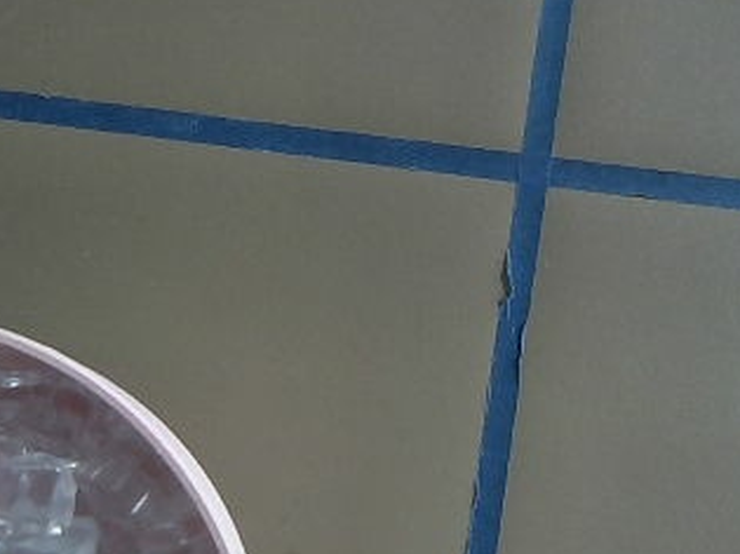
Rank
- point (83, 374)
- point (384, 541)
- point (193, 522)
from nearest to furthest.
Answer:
point (83, 374) < point (193, 522) < point (384, 541)

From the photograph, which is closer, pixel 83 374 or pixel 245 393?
pixel 83 374

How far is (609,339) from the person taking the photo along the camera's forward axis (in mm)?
363

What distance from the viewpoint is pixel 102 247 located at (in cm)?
38.2

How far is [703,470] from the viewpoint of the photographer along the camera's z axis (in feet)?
1.178

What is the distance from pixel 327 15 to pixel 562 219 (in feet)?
0.353

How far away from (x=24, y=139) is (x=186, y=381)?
103mm

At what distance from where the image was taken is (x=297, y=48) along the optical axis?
14.83 inches

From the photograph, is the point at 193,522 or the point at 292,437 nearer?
the point at 193,522

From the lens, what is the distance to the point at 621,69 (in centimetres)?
36.5

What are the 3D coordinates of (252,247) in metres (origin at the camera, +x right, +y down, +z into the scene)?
(-0.041, -0.010, 0.376)

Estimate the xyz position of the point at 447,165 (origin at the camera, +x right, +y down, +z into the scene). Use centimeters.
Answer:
(2.7, -3.8, 37.0)

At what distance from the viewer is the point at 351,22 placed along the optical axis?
1.231 feet

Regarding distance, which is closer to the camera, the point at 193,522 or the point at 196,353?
the point at 193,522

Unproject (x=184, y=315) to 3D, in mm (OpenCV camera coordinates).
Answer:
(-64, 13, 378)

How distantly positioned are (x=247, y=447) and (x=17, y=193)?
12.1 centimetres

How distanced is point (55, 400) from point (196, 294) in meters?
0.066

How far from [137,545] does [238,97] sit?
0.154m

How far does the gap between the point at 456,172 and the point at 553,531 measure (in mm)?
125

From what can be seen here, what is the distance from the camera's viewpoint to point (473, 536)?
366 mm

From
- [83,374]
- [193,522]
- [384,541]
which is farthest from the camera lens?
[384,541]

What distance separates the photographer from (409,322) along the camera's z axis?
370 millimetres

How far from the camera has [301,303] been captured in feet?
1.227
